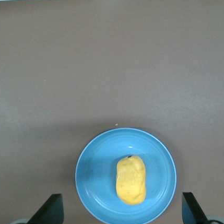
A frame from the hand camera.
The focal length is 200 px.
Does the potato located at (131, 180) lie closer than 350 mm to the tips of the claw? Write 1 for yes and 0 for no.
1
